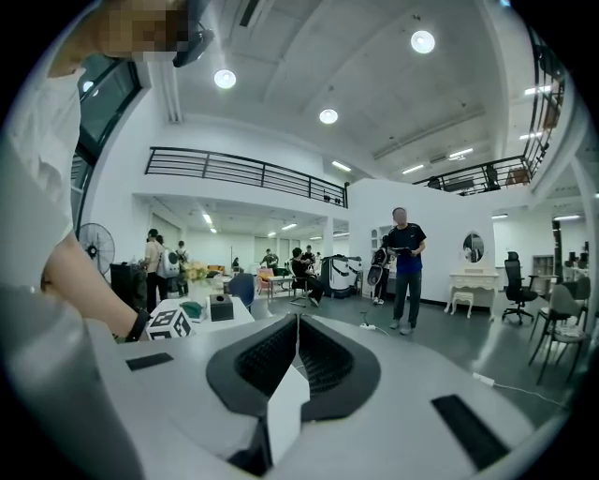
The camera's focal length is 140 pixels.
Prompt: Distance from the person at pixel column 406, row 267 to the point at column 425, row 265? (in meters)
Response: 1.63 m

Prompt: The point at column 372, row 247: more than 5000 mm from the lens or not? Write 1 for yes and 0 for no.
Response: 0

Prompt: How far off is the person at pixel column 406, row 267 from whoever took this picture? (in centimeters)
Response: 180 cm

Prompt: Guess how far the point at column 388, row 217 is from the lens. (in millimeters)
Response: 3522 mm

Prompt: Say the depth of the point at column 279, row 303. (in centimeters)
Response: 316 cm

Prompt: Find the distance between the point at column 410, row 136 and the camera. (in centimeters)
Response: 429 cm

